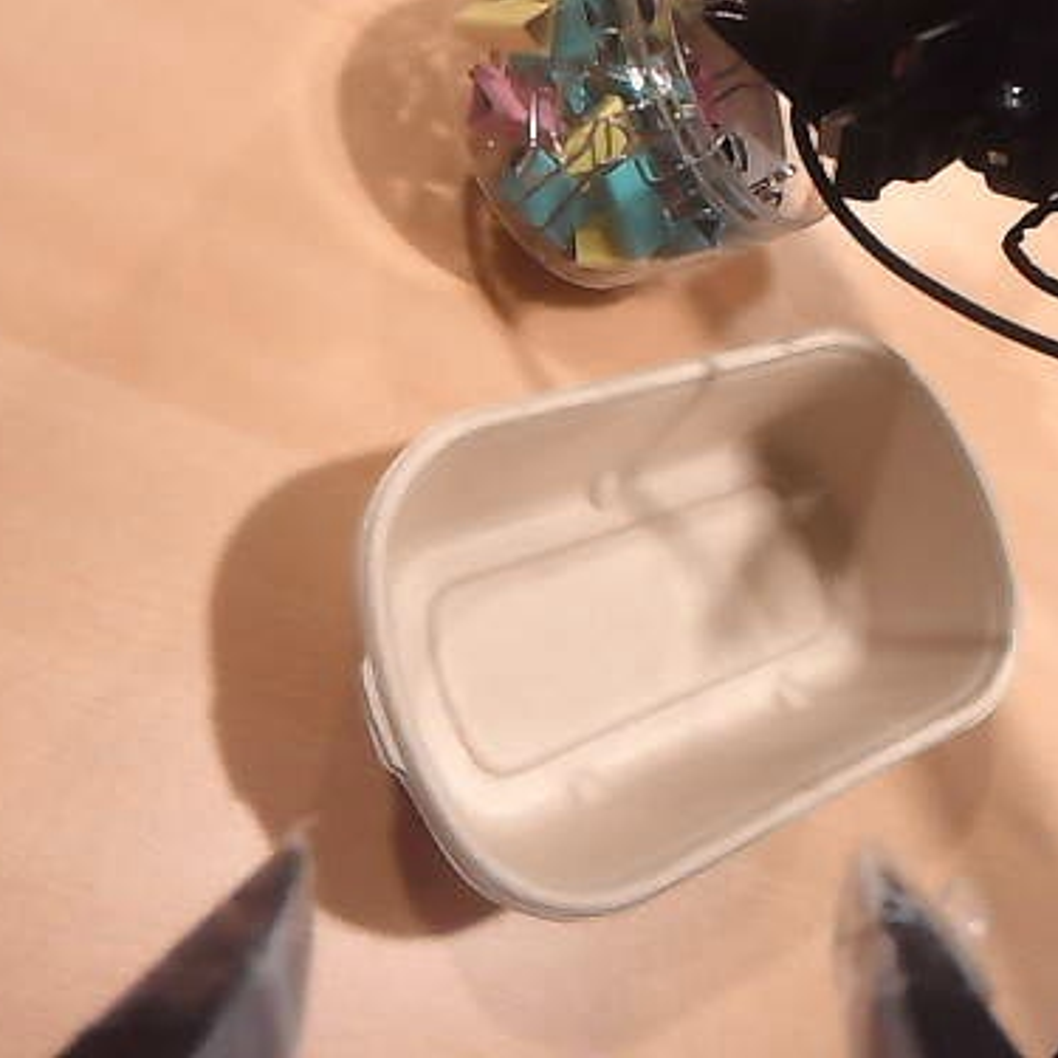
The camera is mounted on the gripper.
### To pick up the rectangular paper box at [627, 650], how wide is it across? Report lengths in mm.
112 mm

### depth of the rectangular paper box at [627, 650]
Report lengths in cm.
34.8 cm

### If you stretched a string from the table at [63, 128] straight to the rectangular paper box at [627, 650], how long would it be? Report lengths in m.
0.195 m

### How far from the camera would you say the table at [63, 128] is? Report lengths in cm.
31.6 cm

